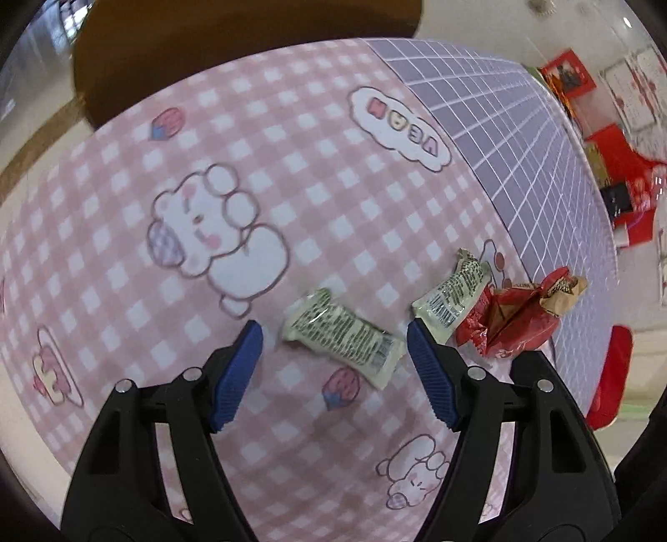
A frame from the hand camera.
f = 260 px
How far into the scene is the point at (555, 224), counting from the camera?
0.265 m
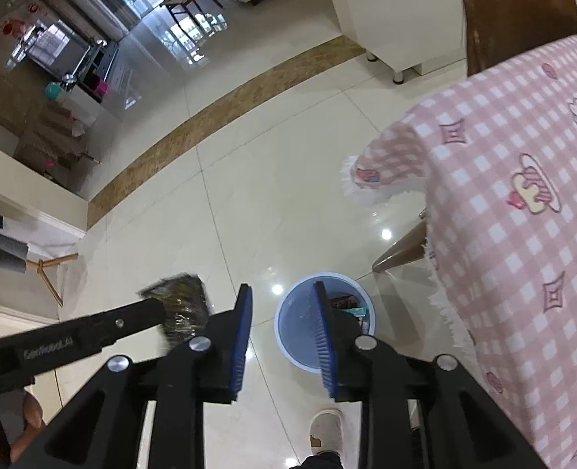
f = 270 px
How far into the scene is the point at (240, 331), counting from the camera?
0.094 m
